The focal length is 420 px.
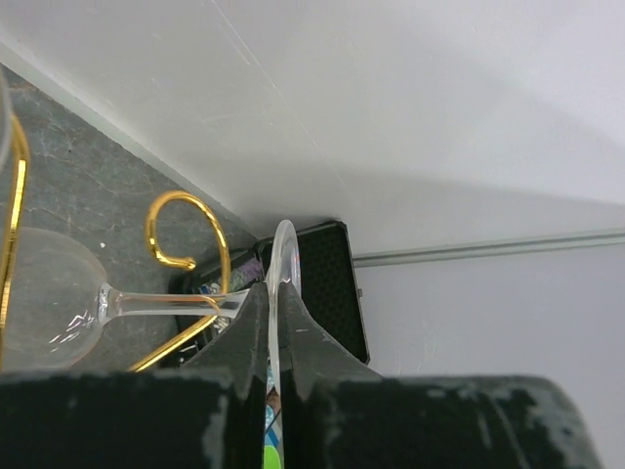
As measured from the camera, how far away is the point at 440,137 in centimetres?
63.1

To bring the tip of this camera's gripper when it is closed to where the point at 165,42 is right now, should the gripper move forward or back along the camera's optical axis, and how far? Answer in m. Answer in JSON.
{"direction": "forward", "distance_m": 0.310}

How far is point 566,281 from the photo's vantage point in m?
0.932

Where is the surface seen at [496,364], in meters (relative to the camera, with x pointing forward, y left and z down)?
(0.924, -0.390, 0.278)

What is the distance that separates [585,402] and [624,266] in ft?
0.942

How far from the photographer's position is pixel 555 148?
65.4 cm

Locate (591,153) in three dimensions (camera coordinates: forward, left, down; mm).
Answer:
(668, -422, -122)

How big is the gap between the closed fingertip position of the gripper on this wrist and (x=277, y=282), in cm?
1.0

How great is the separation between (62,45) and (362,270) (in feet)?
2.734

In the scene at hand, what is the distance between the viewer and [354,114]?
1.920 feet

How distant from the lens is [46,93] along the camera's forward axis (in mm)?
480

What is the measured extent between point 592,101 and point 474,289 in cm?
52.8

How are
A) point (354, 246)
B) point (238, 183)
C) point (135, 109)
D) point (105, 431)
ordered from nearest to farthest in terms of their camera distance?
point (105, 431), point (135, 109), point (238, 183), point (354, 246)

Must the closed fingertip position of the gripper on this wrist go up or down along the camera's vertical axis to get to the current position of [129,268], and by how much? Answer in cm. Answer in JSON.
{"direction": "down", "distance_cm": 2.8}

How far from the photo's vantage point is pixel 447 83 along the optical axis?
0.527 metres

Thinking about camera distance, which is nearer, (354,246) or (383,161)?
(383,161)

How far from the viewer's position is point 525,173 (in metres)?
0.723

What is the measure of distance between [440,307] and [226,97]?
0.711m

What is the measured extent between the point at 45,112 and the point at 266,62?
0.268 meters

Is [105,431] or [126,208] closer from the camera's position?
[105,431]

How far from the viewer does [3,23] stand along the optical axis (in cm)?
42.5

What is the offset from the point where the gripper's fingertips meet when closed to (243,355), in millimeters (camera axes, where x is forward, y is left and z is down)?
(-67, 1, 4)

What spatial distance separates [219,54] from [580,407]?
90.6 centimetres

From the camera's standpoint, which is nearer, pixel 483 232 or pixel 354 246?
pixel 483 232

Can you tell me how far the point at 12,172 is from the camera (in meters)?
0.411

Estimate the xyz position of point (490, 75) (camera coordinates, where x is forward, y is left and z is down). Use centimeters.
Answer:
(51.6, -21.1, -18.9)

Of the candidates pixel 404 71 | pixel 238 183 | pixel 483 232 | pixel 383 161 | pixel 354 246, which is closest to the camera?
pixel 404 71
